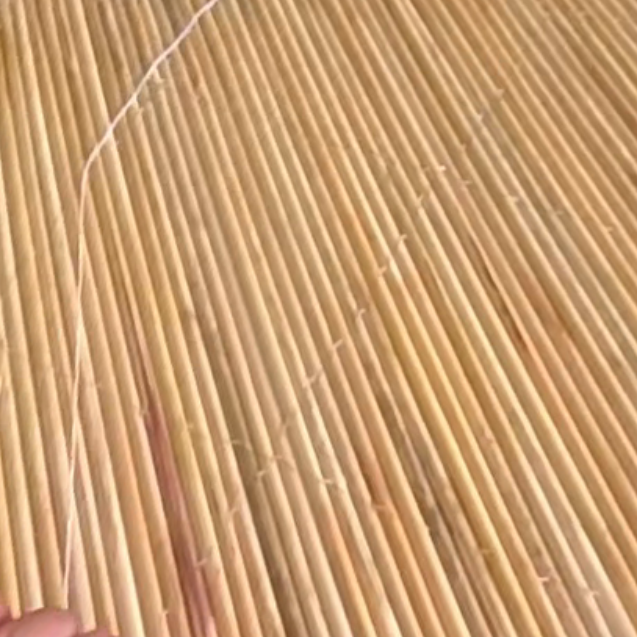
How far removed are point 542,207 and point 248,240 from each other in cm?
13.8

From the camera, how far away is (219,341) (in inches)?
16.83

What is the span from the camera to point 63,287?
44.4cm

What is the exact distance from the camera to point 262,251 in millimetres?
452

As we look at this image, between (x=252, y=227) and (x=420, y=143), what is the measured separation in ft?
0.316

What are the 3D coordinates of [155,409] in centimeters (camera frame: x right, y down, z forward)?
(-6.8, 3.7, 41.2)

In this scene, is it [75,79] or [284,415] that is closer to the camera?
[284,415]

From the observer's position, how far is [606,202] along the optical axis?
0.455 m

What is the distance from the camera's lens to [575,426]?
40.0 centimetres

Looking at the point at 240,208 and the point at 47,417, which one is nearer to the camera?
the point at 47,417

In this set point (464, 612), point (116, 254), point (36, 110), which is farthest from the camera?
point (36, 110)

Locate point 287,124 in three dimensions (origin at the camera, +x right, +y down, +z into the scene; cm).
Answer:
(-1.6, -10.0, 49.2)

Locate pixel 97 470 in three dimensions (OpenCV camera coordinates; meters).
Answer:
(-0.090, 0.061, 0.400)

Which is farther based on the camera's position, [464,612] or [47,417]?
[47,417]

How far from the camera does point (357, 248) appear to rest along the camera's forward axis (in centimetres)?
45.0

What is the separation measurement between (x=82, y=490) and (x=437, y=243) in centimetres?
18.9

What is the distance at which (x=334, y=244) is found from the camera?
452 mm

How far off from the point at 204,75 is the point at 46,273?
0.142 meters

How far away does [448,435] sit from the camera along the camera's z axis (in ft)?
1.311

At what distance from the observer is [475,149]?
478 mm

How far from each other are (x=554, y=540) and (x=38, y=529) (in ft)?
0.649

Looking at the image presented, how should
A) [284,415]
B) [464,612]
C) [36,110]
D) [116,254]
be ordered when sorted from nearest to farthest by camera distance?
[464,612] → [284,415] → [116,254] → [36,110]

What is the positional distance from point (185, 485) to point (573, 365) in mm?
167
